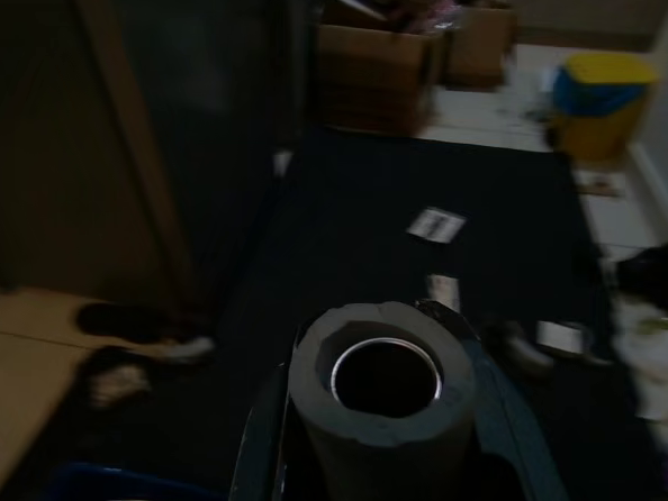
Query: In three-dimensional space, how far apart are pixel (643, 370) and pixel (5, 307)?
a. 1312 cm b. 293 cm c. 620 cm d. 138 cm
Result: d.
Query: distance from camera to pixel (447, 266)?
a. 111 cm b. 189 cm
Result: a.
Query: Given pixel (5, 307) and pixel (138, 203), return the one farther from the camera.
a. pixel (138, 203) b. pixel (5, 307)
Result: b.
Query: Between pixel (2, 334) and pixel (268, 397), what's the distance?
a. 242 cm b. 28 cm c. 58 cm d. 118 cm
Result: d.
